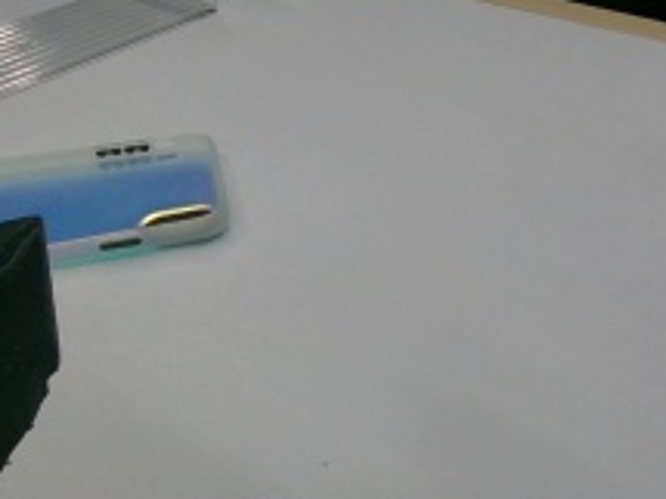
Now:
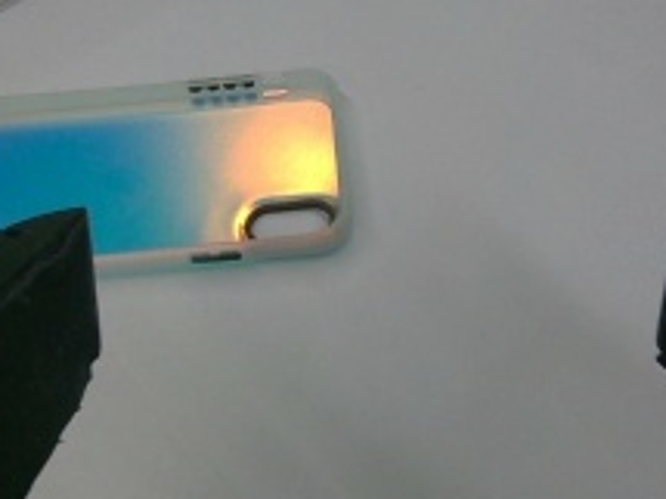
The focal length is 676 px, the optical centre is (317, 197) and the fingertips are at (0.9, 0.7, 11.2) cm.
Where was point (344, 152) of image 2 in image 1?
[223, 182]
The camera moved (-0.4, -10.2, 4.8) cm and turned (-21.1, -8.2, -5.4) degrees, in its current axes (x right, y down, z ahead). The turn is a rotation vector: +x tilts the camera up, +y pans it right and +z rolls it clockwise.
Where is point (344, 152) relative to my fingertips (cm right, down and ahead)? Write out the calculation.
Same point in image 1: (223, 182)
Lens distortion: small
Without the rotation = (223, 182) rotated by (21.1, 8.2, 5.4) degrees = (332, -85)
Parallax in y = -85 − 152 = -237 px
Pixels from centre = -85 − 197 = -282 px
Depth = (focal length × move down − pixels from centre × move ahead) / parallax = (676 × (-10.2) − (-282) × 4.8) / (-237) = (-6895.2 − (-1353.6)) / (-237) = -5541.6 / (-237) = 23.4 cm
Right of the camera = (x − centre x) × depth / focal length = (344 − 317) × 23.4 / 676 = 0.9 cm
Down from the camera = (y − centre y) × depth / focal length = (152 − 197) × 23.4 / 676 = -1.6 cm
Offset = (right, down, depth) − fingertips = (0.9, -1.6, 23.4) − (0.9, 0.7, 11.2) = (0.0, -2.3, 12.2) cm
Between the fingers? no
